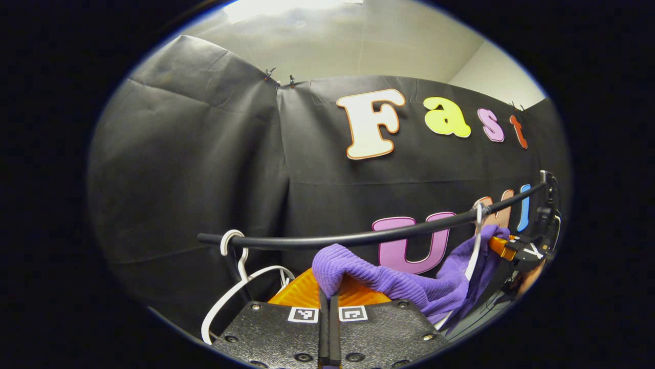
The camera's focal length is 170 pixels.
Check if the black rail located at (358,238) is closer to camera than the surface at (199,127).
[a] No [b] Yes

[b] Yes

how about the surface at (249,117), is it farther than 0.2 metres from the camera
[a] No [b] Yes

[b] Yes

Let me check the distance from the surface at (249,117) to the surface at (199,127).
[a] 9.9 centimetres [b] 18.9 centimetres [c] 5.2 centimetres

[b] 18.9 centimetres

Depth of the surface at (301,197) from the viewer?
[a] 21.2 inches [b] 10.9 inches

[a] 21.2 inches

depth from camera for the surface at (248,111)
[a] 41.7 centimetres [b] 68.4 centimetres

[a] 41.7 centimetres

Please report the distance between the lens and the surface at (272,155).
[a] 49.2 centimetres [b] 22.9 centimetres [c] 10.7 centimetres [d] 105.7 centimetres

[a] 49.2 centimetres

